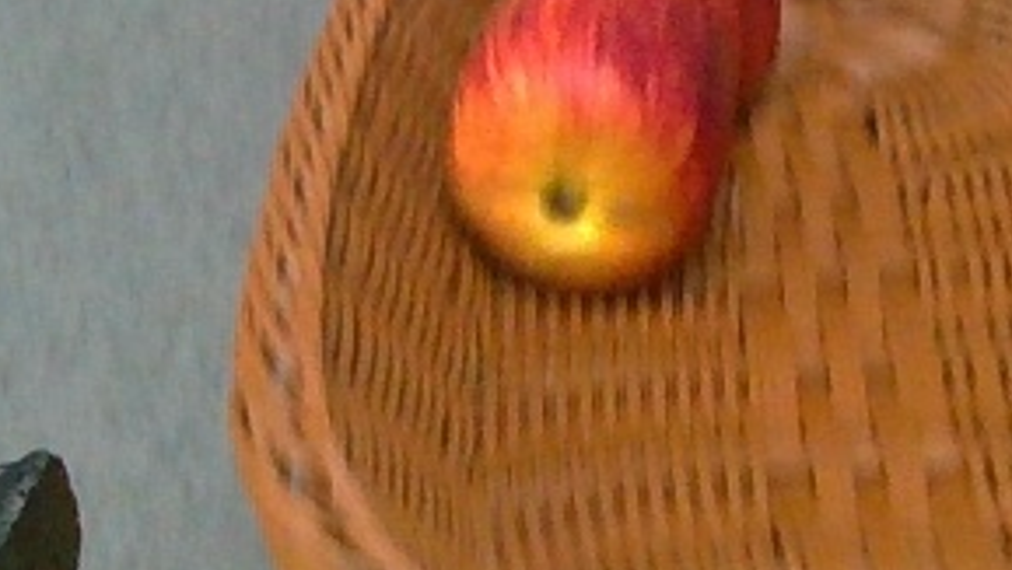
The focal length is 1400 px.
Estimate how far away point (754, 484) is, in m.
0.282
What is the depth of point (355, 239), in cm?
28.2
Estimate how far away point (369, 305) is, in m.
0.277
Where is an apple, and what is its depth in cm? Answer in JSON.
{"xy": [597, 75], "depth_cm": 29.5}
